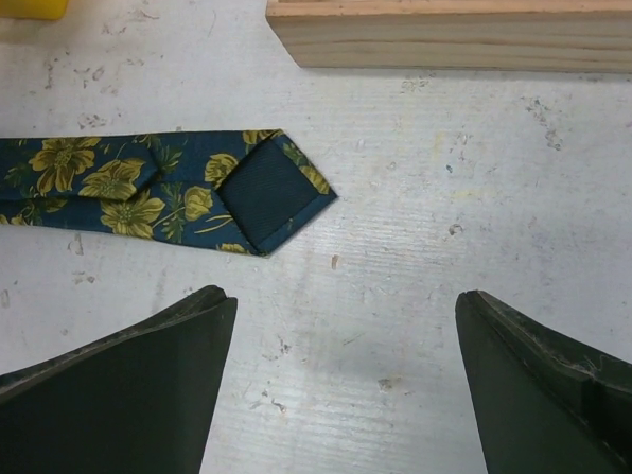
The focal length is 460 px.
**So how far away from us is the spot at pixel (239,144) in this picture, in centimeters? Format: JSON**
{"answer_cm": 25.7}

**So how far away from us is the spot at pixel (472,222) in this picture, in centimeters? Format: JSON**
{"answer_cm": 22.0}

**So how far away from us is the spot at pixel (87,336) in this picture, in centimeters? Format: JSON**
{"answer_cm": 27.8}

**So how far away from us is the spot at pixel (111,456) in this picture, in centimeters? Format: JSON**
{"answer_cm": 7.9}

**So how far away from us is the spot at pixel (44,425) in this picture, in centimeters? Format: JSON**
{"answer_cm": 6.2}

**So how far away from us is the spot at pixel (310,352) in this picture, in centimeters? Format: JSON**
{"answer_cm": 23.5}

